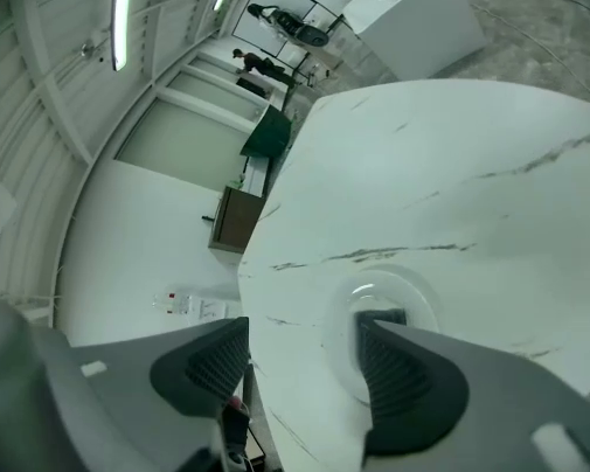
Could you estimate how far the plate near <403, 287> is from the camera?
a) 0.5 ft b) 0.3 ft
a) 0.5 ft
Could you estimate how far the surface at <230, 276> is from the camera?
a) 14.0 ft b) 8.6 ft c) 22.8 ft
b) 8.6 ft
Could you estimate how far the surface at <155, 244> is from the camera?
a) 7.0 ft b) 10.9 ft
a) 7.0 ft
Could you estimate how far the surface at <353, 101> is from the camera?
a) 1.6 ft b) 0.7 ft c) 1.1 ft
c) 1.1 ft
